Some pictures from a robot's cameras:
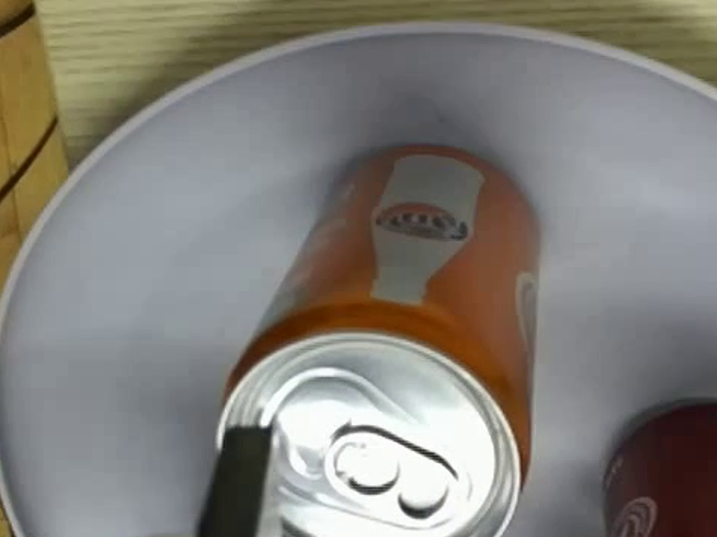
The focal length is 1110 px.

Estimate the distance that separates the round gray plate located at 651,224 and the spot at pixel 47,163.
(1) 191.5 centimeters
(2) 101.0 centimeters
2

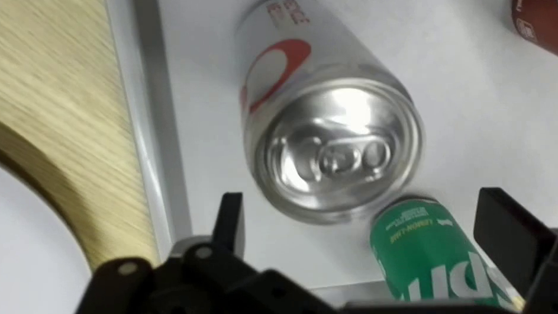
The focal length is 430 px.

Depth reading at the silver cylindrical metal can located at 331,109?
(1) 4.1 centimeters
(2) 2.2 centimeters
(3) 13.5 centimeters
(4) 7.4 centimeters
3

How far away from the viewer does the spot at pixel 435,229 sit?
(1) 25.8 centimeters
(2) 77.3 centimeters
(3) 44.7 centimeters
1

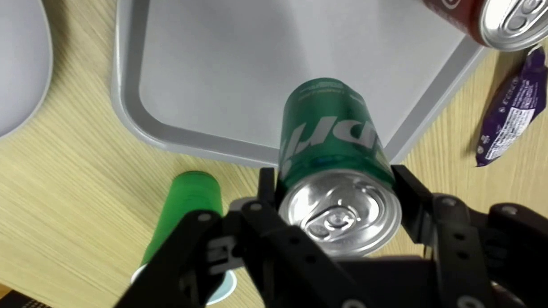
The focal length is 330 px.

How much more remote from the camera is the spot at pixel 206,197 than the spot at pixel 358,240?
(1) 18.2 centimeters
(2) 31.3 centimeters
1

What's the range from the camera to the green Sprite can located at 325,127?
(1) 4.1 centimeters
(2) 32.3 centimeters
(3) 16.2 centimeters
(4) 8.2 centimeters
3

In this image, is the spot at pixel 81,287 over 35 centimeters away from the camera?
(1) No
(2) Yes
2

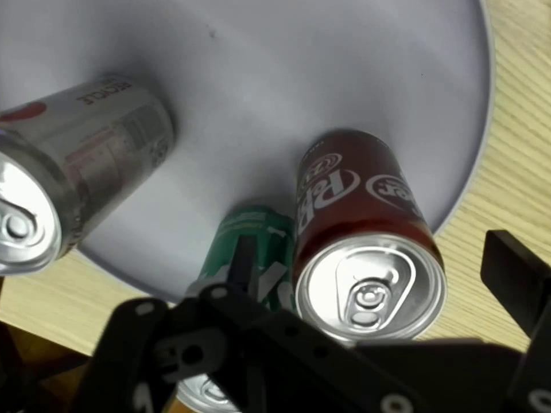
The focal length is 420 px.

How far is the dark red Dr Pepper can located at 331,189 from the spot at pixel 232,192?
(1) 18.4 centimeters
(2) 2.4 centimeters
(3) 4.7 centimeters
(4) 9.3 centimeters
4

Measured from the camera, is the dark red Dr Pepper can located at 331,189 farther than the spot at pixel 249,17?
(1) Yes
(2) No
2

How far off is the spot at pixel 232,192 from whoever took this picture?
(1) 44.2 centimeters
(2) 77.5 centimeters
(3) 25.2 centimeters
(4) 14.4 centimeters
3

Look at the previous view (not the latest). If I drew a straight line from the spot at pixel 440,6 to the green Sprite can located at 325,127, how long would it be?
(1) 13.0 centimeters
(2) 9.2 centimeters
1

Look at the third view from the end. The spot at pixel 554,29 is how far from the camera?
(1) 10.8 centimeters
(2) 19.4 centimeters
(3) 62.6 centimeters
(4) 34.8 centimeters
2

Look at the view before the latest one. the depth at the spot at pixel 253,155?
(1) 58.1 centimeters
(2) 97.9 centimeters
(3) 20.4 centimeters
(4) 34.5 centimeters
4

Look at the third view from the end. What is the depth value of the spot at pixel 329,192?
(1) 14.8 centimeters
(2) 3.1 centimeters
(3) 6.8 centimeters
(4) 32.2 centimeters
1

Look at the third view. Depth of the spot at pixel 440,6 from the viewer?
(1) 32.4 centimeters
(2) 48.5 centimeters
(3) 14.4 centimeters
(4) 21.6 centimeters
4

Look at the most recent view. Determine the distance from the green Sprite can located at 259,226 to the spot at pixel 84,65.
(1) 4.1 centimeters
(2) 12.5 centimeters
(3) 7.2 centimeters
2

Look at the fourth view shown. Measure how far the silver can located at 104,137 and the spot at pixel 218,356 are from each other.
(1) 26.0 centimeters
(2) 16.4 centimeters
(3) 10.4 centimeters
3

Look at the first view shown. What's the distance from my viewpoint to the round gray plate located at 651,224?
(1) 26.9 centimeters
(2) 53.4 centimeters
1

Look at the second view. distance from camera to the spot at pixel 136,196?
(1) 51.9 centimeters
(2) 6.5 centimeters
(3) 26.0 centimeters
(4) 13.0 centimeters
3

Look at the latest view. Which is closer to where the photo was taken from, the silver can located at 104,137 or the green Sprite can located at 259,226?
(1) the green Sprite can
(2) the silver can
2

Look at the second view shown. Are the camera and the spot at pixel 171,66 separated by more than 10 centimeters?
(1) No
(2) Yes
2

